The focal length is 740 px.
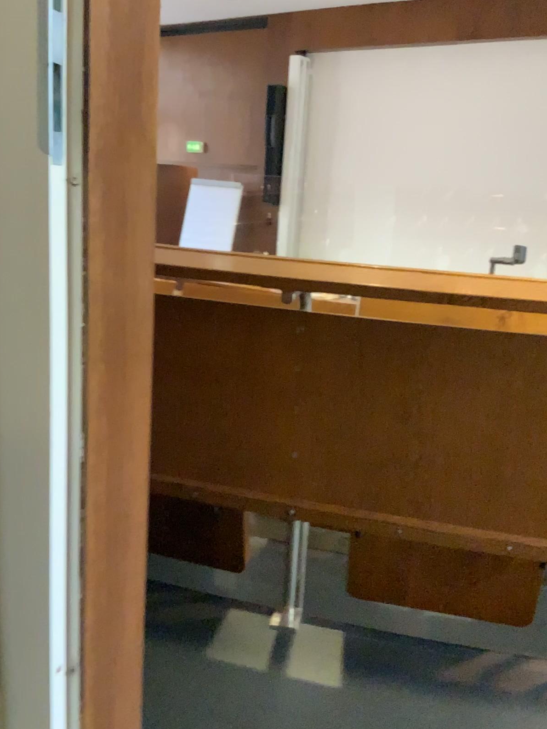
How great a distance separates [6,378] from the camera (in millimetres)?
535

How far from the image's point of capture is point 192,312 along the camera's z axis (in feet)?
4.84

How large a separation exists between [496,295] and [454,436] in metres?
0.33

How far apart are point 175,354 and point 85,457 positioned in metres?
0.95

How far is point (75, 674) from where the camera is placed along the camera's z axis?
2.02ft

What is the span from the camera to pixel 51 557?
0.56 m

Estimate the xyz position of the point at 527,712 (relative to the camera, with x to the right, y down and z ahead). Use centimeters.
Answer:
(47, 64, 136)

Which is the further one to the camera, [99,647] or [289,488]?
[289,488]

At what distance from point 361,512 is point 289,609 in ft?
1.01

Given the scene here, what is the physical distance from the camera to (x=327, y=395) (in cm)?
145

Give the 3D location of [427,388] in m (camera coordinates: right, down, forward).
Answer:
(0.29, 0.05, 1.39)

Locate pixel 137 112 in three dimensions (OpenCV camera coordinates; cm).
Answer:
(-10, -19, 56)

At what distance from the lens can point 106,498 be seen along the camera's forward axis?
0.61m

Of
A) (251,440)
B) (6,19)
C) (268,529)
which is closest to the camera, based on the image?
(6,19)

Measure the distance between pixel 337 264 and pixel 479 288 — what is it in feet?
0.84

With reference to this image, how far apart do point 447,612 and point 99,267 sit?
141 cm

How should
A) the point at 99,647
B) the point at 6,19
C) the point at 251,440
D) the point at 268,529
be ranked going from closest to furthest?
the point at 6,19 → the point at 99,647 → the point at 251,440 → the point at 268,529

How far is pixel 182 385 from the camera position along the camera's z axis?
1.54m

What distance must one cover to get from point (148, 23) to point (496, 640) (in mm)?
1866

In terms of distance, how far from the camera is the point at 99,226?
543 millimetres

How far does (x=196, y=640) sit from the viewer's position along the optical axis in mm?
1506

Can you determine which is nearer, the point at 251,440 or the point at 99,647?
the point at 99,647

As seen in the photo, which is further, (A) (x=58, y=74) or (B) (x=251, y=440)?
(B) (x=251, y=440)
